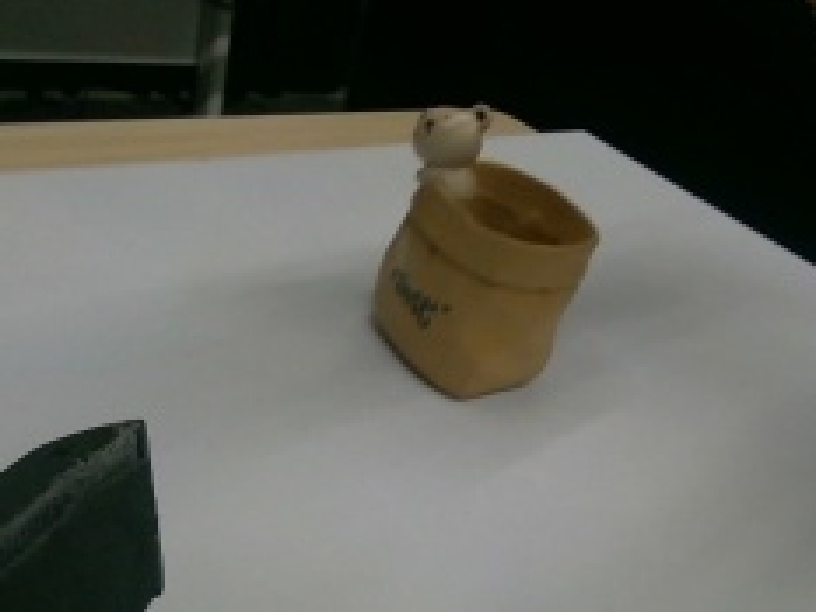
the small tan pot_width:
0.075 m
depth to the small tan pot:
0.284 m
